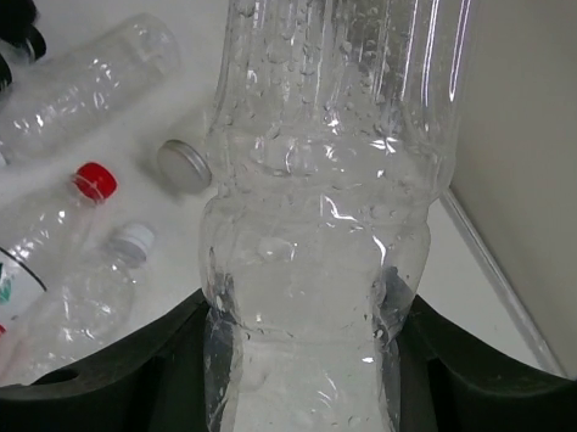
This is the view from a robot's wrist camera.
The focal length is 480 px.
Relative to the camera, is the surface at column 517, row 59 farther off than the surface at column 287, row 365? yes
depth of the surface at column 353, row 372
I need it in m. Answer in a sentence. It's roughly 0.102 m from the lens.
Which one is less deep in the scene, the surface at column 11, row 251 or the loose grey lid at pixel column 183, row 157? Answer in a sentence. It looks like the surface at column 11, row 251 is nearer.
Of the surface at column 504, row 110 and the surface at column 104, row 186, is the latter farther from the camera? no
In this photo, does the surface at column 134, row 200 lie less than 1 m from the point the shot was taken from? yes
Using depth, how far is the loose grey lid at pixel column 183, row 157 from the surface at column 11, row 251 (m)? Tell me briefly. Looks like 0.150 m.
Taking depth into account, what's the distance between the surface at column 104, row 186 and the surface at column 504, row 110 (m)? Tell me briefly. Close to 0.466 m.
